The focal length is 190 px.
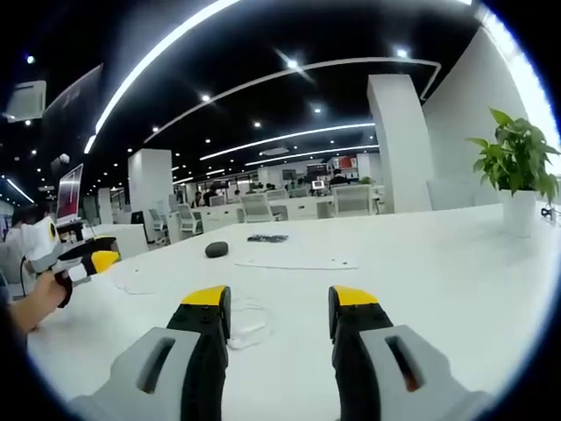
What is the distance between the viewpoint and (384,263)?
335 millimetres

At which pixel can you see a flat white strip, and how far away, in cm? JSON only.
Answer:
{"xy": [298, 263], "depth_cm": 41.5}

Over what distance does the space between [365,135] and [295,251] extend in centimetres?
447.3

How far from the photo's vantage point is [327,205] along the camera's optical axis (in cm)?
236.3

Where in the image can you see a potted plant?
[518,167]

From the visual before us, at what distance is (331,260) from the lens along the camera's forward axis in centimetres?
40.6

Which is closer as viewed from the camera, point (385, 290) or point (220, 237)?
point (385, 290)

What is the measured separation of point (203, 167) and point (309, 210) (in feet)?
12.15

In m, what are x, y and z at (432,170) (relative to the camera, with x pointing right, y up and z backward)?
(1.967, 0.502, -1.748)

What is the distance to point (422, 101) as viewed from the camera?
2.13 m

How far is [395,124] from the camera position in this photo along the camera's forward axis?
187.5 centimetres

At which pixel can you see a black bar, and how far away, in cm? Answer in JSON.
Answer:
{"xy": [267, 238], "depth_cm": 67.7}

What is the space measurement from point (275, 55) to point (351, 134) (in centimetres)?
287.8

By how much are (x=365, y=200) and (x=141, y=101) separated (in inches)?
147.66

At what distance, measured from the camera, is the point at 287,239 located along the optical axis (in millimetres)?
649

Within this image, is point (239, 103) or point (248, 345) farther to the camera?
point (239, 103)

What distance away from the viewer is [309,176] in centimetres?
444.5

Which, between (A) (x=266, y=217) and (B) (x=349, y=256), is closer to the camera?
(B) (x=349, y=256)

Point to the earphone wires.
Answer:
(245, 319)

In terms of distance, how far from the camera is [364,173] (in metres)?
4.10

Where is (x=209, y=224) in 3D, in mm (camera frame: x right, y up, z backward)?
(-1162, -239, -2906)
